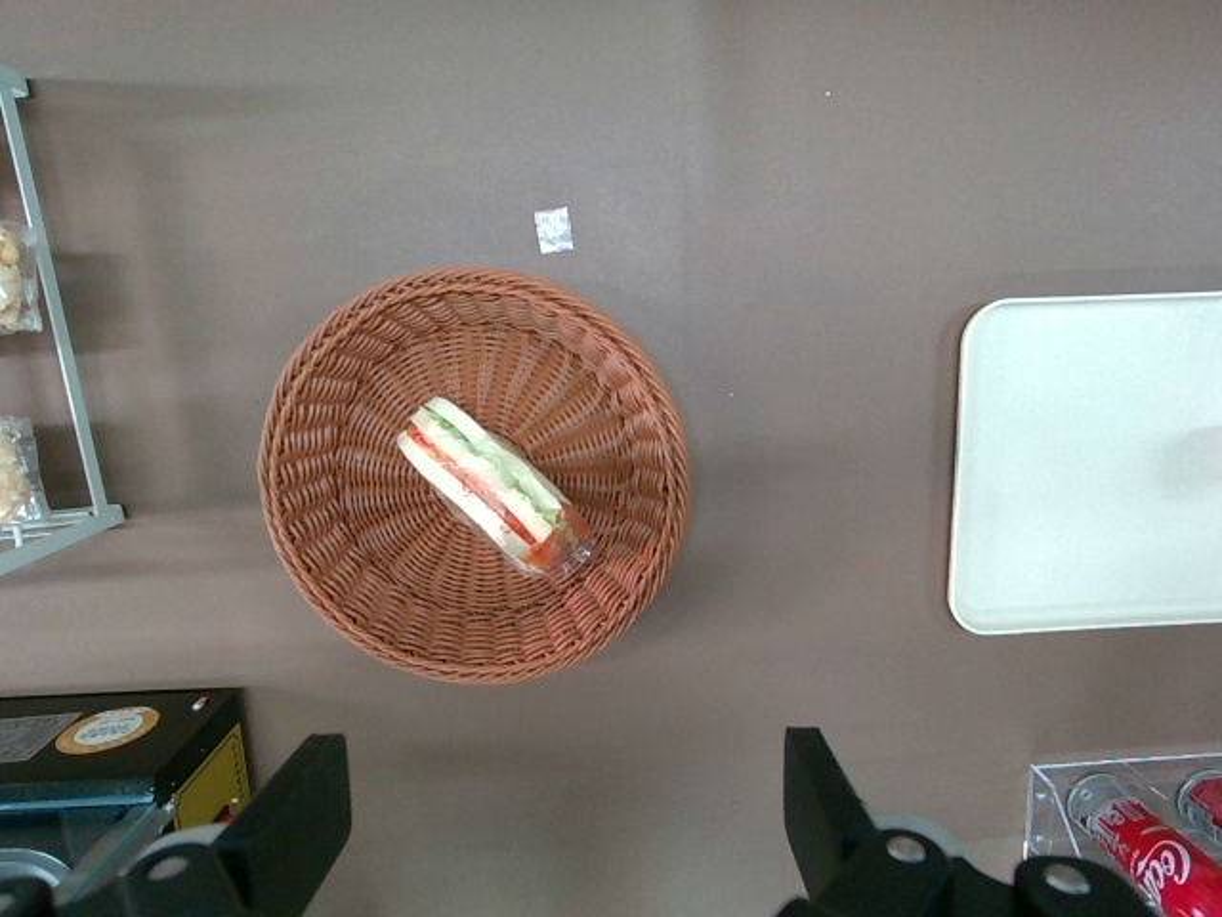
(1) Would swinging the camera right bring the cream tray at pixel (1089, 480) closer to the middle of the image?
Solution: Yes.
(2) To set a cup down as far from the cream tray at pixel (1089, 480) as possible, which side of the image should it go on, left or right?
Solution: Left.
